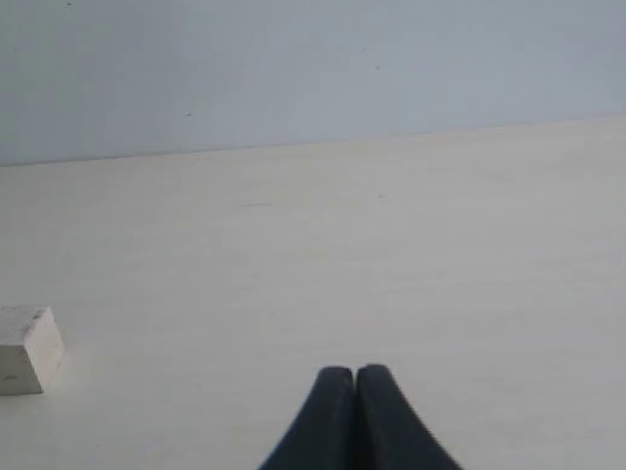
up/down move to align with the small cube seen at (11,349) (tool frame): down: 11.2 centimetres
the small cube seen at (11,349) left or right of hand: left
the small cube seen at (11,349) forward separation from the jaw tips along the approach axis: 21.8 centimetres
